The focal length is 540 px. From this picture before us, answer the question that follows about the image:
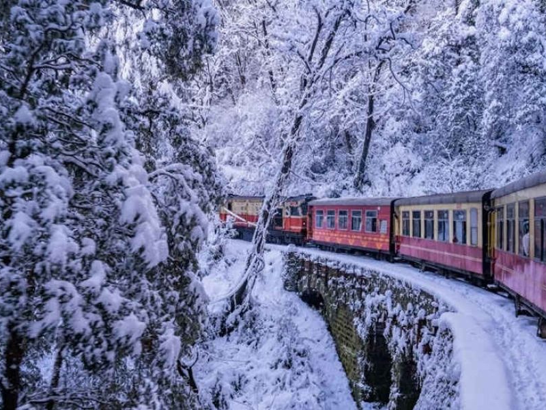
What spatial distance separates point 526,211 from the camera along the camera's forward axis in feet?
29.2

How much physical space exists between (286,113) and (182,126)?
1092 cm

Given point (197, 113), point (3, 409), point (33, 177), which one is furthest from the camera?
point (197, 113)

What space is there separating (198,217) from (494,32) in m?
22.0

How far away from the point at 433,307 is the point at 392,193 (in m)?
18.2

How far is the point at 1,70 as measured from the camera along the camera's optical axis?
4.03 metres

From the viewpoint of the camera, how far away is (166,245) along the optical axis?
14.2 ft

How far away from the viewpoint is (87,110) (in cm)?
433

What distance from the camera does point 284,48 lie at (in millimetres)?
15223

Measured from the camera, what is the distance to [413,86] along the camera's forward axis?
26155mm

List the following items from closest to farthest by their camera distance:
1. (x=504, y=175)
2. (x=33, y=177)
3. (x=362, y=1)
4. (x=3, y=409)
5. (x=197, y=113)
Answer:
1. (x=33, y=177)
2. (x=3, y=409)
3. (x=197, y=113)
4. (x=362, y=1)
5. (x=504, y=175)

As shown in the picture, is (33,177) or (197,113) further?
(197,113)

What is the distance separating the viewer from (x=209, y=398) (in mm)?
9328

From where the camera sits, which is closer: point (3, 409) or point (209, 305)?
point (3, 409)

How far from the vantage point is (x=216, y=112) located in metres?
28.5

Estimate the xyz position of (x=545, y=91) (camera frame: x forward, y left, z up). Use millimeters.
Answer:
(20232, -10064, 4196)

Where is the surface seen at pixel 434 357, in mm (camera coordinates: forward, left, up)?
(8390, -2482, -2337)

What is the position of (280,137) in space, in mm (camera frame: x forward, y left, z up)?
(16291, -214, 2043)

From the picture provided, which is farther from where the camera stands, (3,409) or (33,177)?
(3,409)

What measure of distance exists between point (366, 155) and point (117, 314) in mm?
26764

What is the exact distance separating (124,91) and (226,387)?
9.81 meters

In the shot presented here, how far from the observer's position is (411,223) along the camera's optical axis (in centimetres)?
1680

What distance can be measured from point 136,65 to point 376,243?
1451 cm
